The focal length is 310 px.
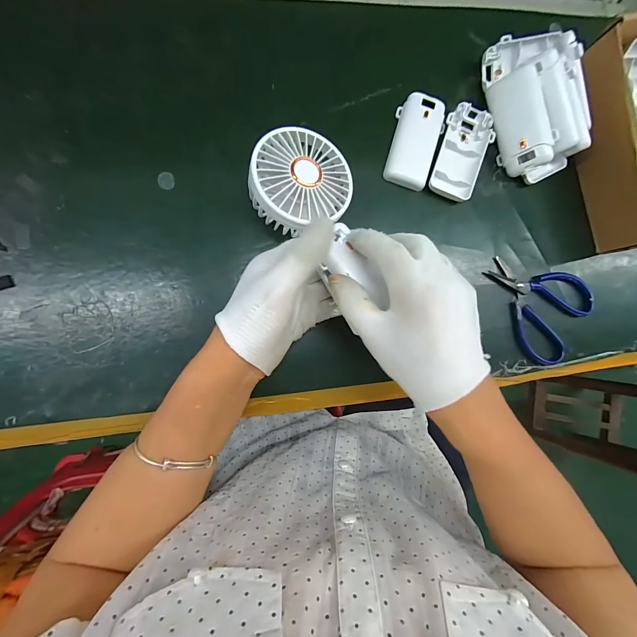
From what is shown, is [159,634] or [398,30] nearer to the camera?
[159,634]

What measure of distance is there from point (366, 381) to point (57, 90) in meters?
0.397

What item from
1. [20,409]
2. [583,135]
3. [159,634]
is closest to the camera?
[159,634]

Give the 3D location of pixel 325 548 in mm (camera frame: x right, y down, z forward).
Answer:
(5, 161, 221)

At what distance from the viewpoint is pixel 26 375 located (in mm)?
273

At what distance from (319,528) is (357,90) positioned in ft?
1.339

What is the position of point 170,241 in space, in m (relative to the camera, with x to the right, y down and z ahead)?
(-0.139, -0.073, 0.296)

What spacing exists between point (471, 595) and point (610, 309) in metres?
0.329

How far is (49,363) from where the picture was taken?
275 millimetres

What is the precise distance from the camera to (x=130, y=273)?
0.944 feet

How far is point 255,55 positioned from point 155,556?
431 mm

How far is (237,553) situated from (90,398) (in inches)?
7.29

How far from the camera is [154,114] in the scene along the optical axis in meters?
0.296

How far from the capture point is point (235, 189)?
298mm

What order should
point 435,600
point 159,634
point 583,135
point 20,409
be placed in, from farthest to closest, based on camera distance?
point 583,135 > point 20,409 > point 435,600 > point 159,634

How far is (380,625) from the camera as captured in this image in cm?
17.8

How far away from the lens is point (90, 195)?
28.6 cm

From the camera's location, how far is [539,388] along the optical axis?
97.2 cm

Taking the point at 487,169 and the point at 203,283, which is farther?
the point at 487,169

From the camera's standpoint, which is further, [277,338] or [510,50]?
[510,50]

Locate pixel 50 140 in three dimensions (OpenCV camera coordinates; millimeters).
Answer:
(-245, -163, 287)

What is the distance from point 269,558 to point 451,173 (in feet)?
1.201

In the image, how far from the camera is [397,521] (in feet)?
0.860
